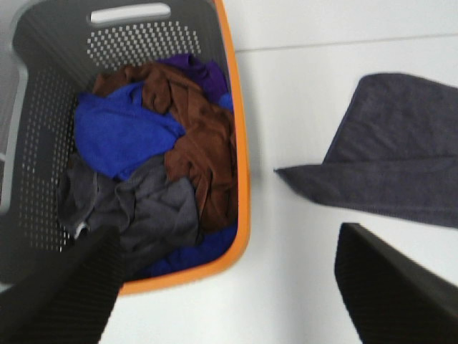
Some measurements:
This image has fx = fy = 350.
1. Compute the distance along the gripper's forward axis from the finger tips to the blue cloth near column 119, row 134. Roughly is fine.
15 in.
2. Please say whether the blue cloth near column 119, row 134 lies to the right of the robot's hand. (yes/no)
No.
